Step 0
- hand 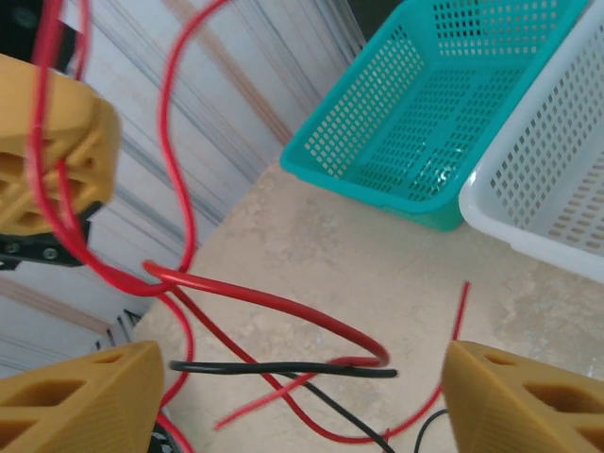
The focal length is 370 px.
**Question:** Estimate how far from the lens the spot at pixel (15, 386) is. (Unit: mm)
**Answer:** Roughly 69 mm

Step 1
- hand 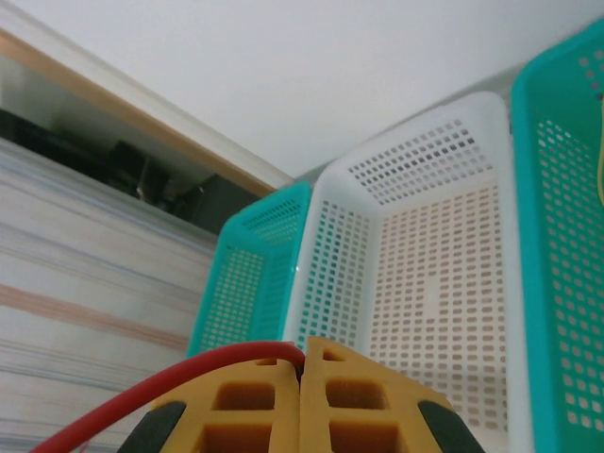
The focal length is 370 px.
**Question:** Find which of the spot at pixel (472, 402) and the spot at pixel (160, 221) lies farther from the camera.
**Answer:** The spot at pixel (160, 221)

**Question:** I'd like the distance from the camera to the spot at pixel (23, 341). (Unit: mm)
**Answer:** Roughly 678 mm

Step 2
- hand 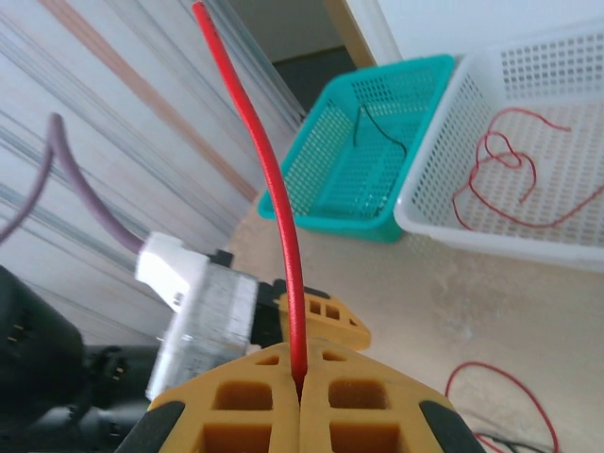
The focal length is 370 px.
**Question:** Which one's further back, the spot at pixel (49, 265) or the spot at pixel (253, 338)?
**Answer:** The spot at pixel (49, 265)

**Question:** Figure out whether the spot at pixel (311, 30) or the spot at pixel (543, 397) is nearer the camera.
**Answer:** The spot at pixel (543, 397)

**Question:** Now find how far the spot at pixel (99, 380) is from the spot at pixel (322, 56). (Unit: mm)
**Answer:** Roughly 3182 mm

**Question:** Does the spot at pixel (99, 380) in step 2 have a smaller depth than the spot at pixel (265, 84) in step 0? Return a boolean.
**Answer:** True

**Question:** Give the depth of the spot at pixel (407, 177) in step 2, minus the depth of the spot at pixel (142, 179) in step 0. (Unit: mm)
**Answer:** -156 mm

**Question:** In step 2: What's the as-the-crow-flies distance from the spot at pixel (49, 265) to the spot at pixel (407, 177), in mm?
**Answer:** Roughly 626 mm

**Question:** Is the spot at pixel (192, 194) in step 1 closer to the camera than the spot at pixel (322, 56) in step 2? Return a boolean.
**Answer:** False

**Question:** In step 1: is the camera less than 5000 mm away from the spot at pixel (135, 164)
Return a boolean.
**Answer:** True

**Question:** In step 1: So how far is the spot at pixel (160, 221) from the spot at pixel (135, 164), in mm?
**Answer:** Roughly 3104 mm

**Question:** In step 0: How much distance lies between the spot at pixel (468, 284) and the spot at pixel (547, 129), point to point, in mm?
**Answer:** Roughly 170 mm

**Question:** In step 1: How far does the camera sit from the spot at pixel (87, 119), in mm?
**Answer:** Roughly 3269 mm

